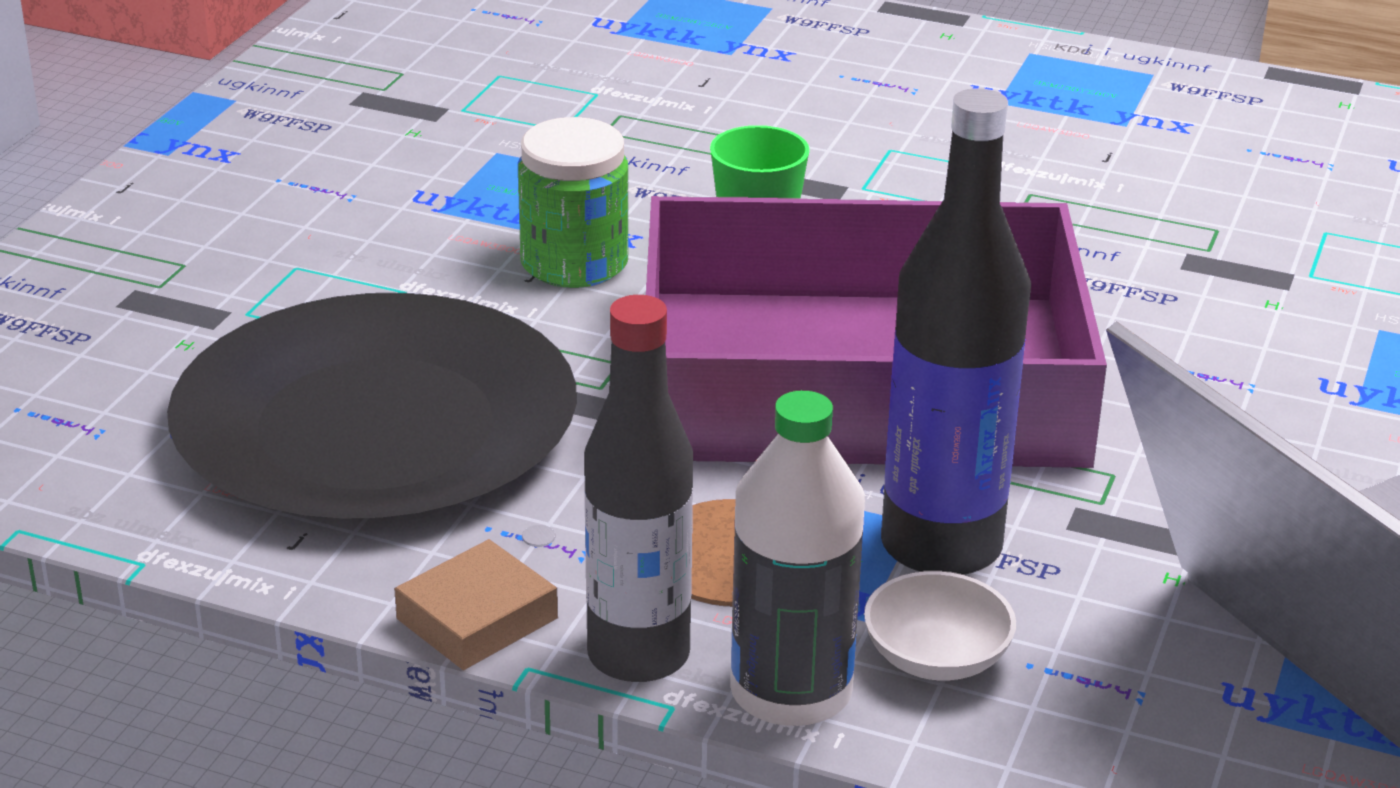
true distance the coin at x=538, y=535 to the bottle at x=957, y=362 = 1 foot
foreground pick, the surface at x=546, y=2 vs the bottle at x=957, y=362 = the bottle at x=957, y=362
true distance the surface at x=781, y=323 to the surface at x=962, y=421 = 1 foot
farther of the box at x=476, y=604 and the surface at x=868, y=195 = the surface at x=868, y=195
lens-to-coin at x=538, y=535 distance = 5 feet
the surface at x=298, y=389 depth estimate = 5 feet
